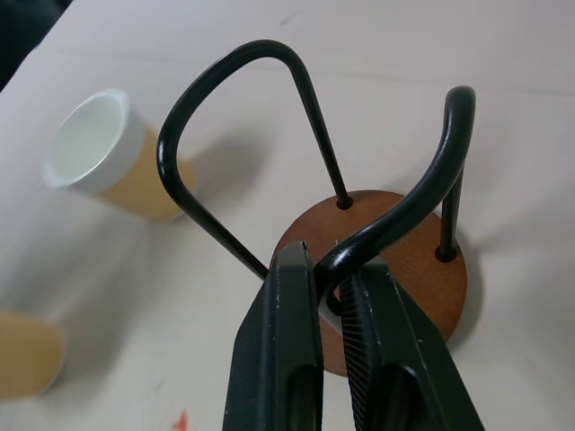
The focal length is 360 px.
Guess how far the point at [114, 382] is from the lens.
Answer:
24.4 cm
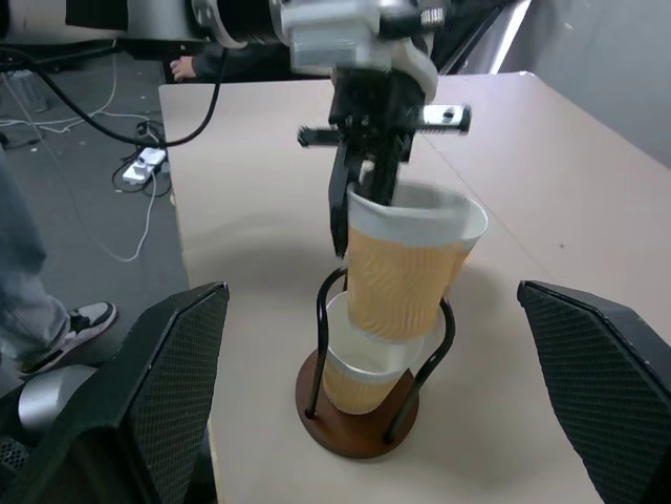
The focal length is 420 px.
Guess how far the point at [331, 460] is from the lens.
Answer:
31.7 cm
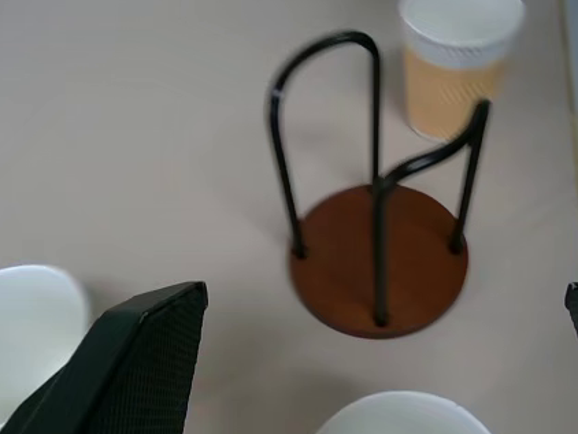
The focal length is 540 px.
Guess how far the point at [454, 41] is from the lens.
Answer:
32.8 cm
